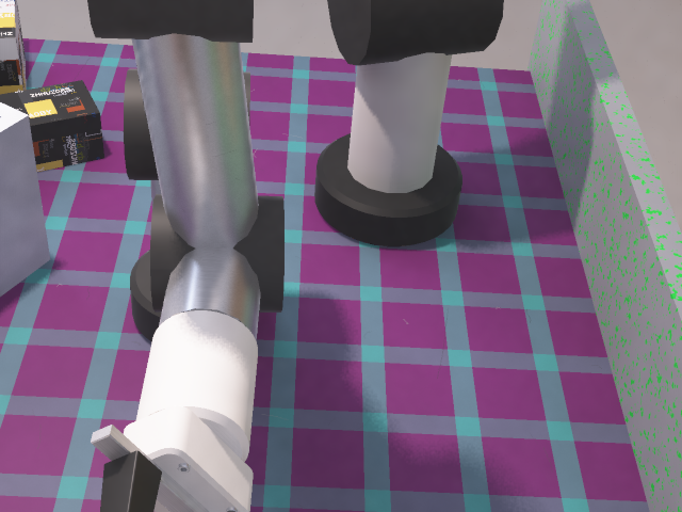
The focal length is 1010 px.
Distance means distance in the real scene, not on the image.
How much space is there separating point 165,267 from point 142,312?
0.437ft

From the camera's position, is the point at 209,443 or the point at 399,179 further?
the point at 399,179

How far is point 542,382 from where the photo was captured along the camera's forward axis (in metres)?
0.658

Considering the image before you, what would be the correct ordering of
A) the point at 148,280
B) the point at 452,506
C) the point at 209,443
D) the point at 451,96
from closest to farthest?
1. the point at 209,443
2. the point at 452,506
3. the point at 148,280
4. the point at 451,96

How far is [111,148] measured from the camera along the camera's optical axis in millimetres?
816

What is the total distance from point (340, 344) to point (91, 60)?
1.335ft

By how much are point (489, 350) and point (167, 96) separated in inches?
12.20

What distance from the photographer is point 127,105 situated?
1.807ft

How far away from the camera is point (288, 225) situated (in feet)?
2.490

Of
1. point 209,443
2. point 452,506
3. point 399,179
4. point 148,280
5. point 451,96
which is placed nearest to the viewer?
point 209,443

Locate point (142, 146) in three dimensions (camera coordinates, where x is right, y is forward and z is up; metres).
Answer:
(-0.109, 0.556, 0.060)

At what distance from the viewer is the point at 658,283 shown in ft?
1.948

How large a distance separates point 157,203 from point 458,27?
0.790ft

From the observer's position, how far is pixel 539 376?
662mm

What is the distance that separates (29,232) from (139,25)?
289 millimetres

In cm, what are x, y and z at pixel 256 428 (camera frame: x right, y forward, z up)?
(-5.1, 61.2, -10.4)

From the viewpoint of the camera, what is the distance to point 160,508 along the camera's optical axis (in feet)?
1.414

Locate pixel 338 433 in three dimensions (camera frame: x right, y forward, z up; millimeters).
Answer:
(-2, 613, -107)

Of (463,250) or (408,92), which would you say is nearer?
(408,92)

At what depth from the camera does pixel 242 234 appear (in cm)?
52.0

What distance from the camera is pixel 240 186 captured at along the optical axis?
50.2cm

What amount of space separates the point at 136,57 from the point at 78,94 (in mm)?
349
